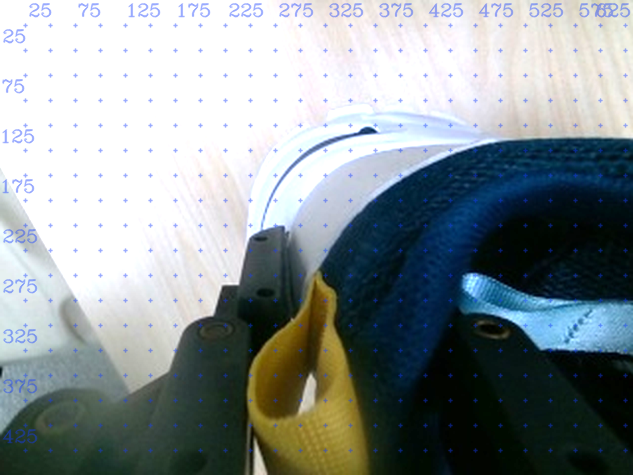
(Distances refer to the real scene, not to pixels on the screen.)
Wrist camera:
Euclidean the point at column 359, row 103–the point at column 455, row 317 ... 16 cm
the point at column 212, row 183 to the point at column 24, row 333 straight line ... 20 cm
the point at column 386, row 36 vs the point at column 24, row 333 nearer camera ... the point at column 386, row 36
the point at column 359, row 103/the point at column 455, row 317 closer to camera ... the point at column 455, row 317
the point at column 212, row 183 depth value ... 22 cm
